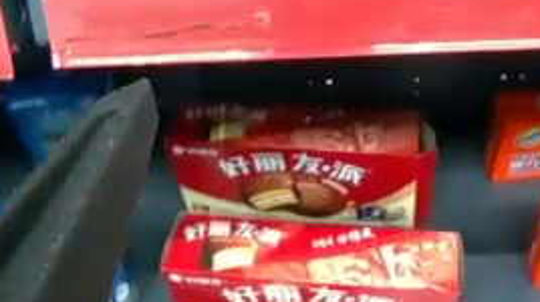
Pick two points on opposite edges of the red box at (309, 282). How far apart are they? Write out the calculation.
True span ~ 23.4 cm
Endpoints: (163, 272), (459, 294)
Span in the image = sqrt((459 - 163)**2 + (294 - 272)**2) = 297 px
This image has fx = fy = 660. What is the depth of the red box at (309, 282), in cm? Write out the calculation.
Depth = focal length * true span / span in the image = 660 * 23.4 / 297 = 52.0 cm
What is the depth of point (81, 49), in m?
0.289
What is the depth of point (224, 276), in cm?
52.3
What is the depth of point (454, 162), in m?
0.736
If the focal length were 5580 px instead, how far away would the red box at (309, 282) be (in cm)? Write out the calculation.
Depth = focal length * true span / span in the image = 5580 * 23.4 / 297 = 439.6 cm
